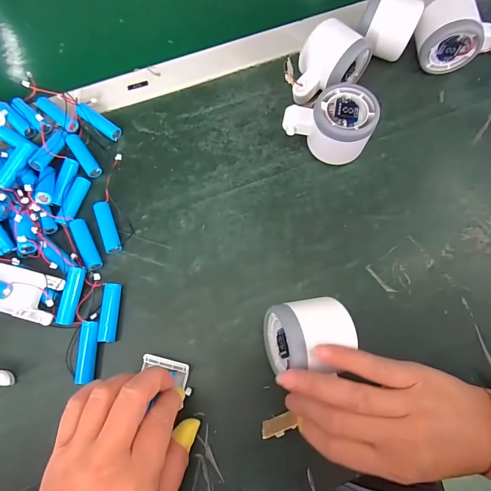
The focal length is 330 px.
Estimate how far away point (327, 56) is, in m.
0.317
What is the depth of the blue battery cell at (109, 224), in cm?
31.4
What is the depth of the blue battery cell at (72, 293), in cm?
28.9
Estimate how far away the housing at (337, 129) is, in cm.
32.4
